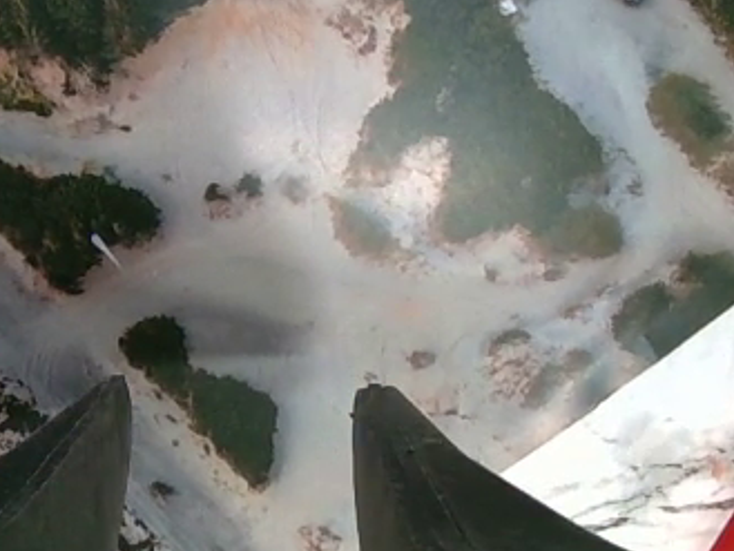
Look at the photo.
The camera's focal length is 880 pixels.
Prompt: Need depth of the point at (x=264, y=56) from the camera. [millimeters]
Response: 134 millimeters.

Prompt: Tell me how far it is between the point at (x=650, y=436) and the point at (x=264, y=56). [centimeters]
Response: 14.4 centimeters.

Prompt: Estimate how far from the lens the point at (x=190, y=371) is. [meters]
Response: 0.156 meters.

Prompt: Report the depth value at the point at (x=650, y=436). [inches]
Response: 8.8 inches.

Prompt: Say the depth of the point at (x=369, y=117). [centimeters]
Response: 14.6 centimeters.

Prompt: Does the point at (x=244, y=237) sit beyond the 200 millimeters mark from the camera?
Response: No.

